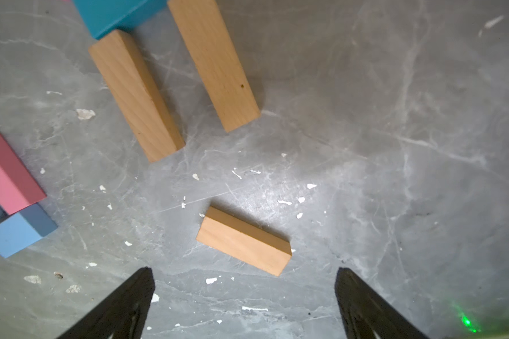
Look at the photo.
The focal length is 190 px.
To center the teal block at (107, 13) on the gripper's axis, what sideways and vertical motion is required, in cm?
Aligning the claw with the teal block at (107, 13) in the gripper frame takes 7.9 centimeters to the left and 11.3 centimeters up.
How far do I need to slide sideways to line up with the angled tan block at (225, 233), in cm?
About 1.2 centimeters to the left.
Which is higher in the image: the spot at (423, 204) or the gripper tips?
In the image, the spot at (423, 204) appears higher than the gripper tips.
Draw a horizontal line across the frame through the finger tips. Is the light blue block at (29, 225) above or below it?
In the frame, the light blue block at (29, 225) is above the finger tips.
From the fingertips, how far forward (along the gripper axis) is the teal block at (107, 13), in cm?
7.6 centimeters or so.
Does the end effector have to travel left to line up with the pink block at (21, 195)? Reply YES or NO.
YES
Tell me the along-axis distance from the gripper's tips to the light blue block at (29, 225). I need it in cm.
6.9 centimeters in the pointing direction.
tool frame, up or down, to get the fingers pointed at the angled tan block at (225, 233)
To aim directly at the angled tan block at (225, 233), the end effector must shift, in its own frame, down.
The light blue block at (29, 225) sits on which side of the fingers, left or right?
My answer: left.
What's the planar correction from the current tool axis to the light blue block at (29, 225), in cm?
Go 19.0 centimeters to the left and 3.2 centimeters down.
